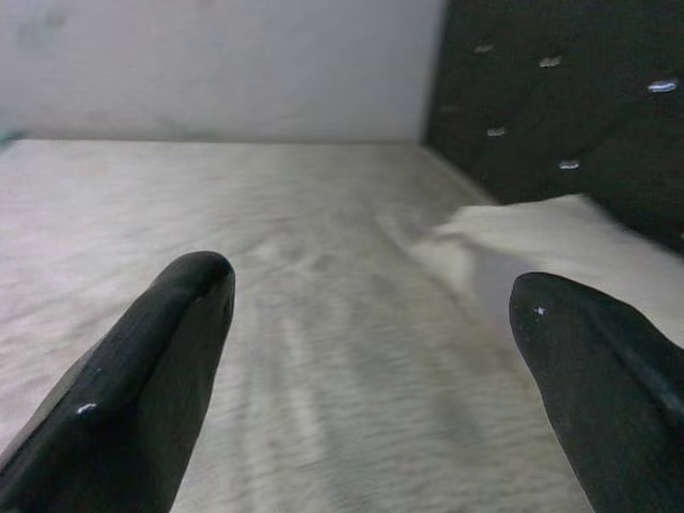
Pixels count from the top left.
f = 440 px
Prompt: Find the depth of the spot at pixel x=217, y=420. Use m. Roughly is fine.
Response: about 0.49m

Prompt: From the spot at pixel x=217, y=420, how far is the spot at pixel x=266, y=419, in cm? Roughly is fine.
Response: about 5cm

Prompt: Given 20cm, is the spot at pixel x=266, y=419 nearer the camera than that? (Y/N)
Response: N

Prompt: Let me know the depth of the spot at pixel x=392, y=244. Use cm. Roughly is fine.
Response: about 88cm

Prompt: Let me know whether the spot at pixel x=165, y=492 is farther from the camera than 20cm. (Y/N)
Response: N

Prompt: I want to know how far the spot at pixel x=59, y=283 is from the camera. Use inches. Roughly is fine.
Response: about 27in

